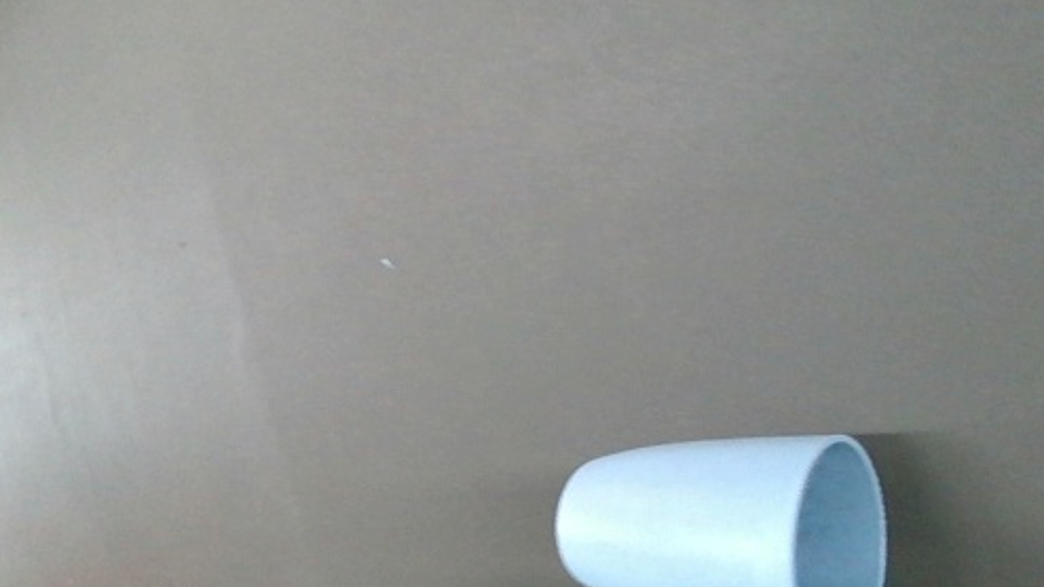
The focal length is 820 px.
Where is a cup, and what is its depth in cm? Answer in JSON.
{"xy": [770, 524], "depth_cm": 25.6}
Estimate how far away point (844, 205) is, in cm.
29.2
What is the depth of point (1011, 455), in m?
0.272
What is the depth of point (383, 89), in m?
0.414
